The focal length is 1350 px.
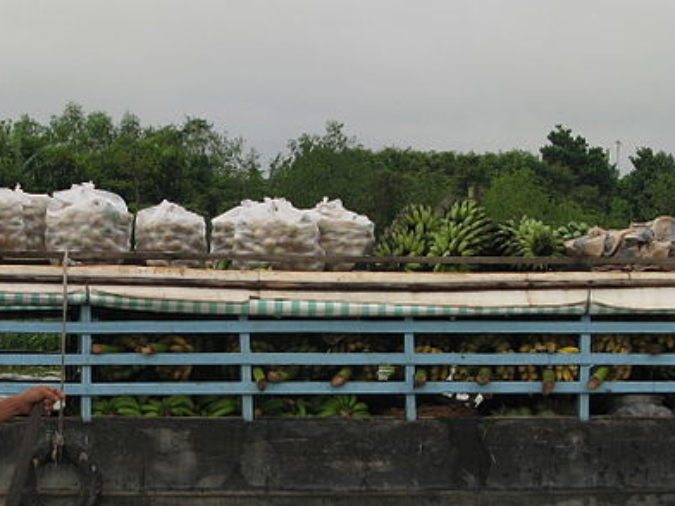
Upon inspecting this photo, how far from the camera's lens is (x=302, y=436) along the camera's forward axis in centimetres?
695

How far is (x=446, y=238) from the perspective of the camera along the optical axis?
7.59m

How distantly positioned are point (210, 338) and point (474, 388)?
1407 millimetres

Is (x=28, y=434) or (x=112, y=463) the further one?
(x=112, y=463)

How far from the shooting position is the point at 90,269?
22.6 ft

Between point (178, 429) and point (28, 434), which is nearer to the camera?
point (28, 434)

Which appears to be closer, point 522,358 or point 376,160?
point 522,358

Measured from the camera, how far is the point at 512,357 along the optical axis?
710cm

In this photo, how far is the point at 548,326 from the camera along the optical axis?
7.13 metres

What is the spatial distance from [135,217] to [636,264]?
2716 millimetres

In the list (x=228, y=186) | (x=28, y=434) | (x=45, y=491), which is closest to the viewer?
(x=28, y=434)

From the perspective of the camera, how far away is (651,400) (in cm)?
734

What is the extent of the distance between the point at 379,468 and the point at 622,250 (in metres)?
1.81

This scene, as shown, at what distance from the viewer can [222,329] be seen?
22.7ft

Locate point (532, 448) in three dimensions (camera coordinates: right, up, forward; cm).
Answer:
(101, -101, 706)

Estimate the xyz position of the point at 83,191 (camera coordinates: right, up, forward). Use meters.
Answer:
(-1.39, 0.34, 7.34)

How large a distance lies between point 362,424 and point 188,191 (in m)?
26.7

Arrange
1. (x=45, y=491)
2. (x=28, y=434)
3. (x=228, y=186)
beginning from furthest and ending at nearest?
(x=228, y=186) → (x=45, y=491) → (x=28, y=434)

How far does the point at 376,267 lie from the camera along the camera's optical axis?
27.7 feet

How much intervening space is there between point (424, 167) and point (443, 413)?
3501 centimetres

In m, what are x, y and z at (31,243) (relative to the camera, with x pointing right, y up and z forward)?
(-1.65, 0.06, 7.24)

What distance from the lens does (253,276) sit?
700cm

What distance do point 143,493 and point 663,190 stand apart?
34.6m
